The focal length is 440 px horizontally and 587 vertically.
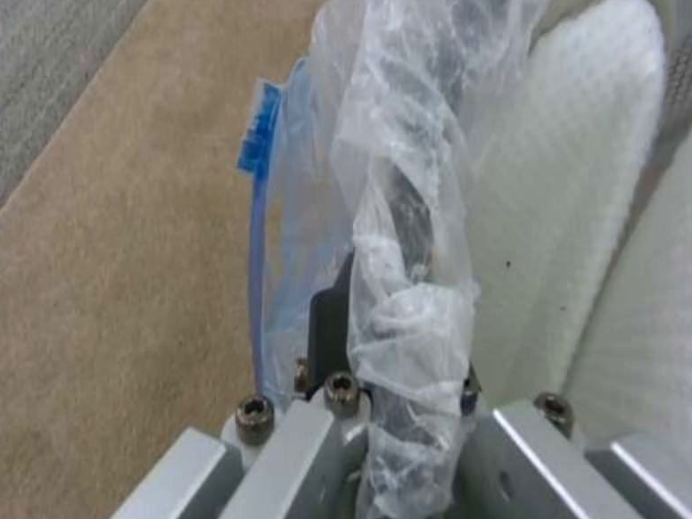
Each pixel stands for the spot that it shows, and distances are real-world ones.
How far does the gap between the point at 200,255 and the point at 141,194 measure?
0.102 meters

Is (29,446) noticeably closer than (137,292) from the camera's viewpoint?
Yes

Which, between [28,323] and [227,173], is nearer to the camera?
[28,323]

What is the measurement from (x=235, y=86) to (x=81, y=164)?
8.12 inches

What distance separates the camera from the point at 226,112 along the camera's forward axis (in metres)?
0.564

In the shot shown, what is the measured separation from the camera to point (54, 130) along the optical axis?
55.3cm

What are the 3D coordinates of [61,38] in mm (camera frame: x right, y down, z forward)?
(-419, -244, 632)

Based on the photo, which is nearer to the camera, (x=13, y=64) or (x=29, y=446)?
(x=29, y=446)

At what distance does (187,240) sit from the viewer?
47.9 cm

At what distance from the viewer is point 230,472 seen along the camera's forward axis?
81 mm

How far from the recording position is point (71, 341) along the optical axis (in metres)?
0.422

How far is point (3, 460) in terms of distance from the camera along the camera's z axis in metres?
0.371

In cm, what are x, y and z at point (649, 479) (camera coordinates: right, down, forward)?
(5.1, 2.8, 7.3)

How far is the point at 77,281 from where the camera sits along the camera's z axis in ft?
1.480

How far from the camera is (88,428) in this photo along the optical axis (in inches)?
15.20

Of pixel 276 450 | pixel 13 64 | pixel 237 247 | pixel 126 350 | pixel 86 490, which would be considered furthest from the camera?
pixel 13 64

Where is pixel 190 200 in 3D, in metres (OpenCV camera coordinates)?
(-0.181, -0.052, 0.503)

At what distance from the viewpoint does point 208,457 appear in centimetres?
7.7

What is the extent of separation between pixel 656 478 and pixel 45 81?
28.83 inches

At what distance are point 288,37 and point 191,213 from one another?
0.856 feet

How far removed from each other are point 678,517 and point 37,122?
0.691m

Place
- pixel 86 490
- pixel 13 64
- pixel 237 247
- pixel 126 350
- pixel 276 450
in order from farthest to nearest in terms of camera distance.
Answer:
pixel 13 64
pixel 237 247
pixel 126 350
pixel 86 490
pixel 276 450

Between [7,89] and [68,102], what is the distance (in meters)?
0.093
